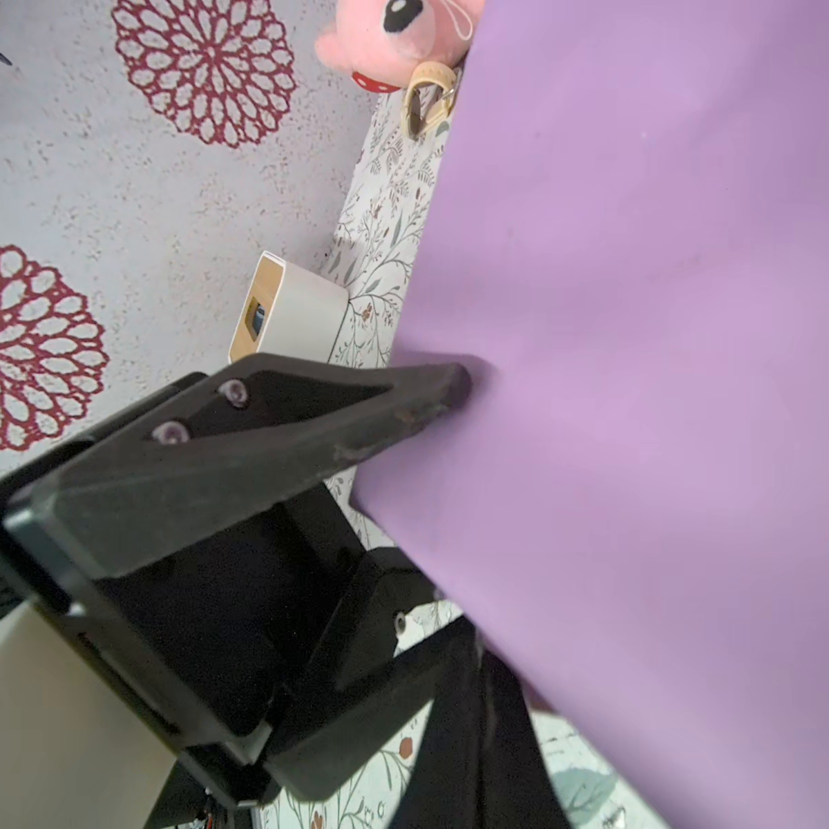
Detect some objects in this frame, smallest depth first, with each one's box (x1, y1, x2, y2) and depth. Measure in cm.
- pink plush toy: [316, 0, 485, 93], 30.9 cm
- beige tape roll: [402, 61, 459, 139], 32.1 cm
- white box: [229, 251, 349, 362], 39.7 cm

